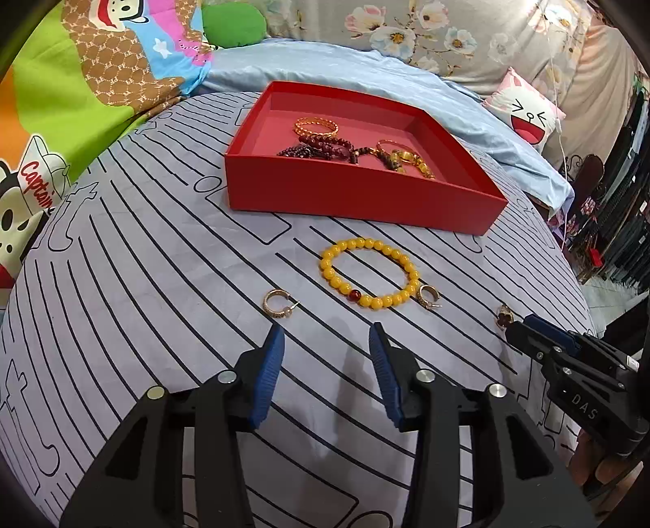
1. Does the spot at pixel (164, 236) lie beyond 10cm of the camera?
Yes.
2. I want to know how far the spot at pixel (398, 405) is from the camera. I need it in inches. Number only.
2.7
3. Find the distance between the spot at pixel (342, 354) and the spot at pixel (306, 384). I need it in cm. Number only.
2.6
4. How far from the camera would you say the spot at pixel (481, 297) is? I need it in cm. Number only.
17.5
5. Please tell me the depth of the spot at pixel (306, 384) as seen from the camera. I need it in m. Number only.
0.119
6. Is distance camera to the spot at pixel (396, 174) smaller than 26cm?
Yes.
